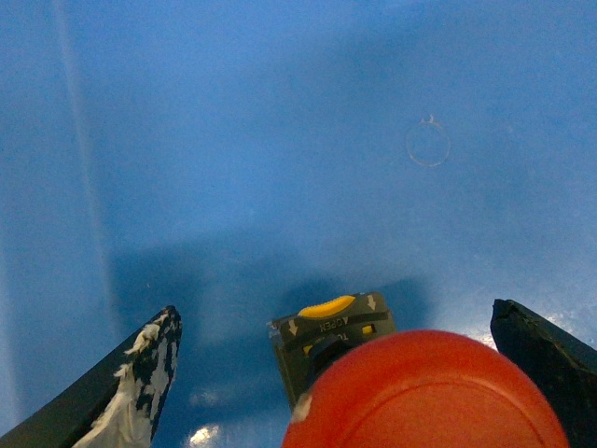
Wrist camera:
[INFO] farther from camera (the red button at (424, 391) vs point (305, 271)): Point (305, 271).
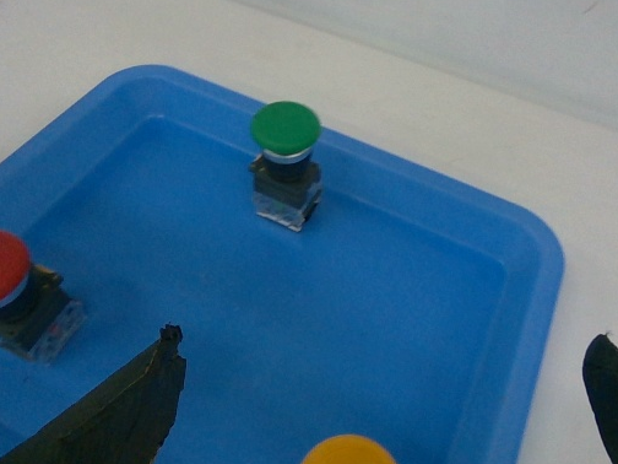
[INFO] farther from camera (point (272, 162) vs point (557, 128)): Point (557, 128).
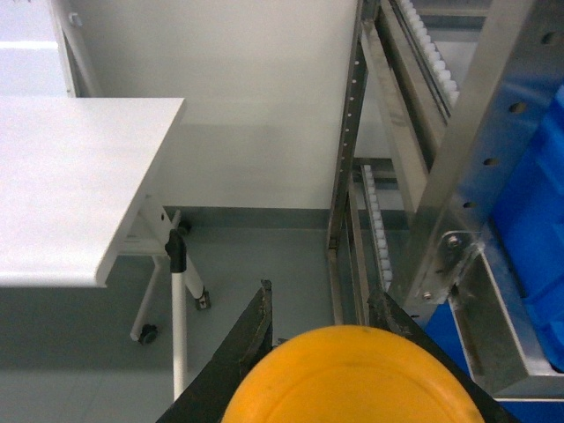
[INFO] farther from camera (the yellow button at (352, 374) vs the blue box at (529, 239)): The blue box.
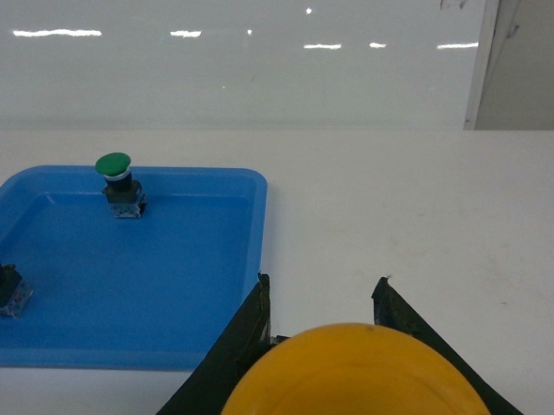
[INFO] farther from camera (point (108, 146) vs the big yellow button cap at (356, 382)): Point (108, 146).
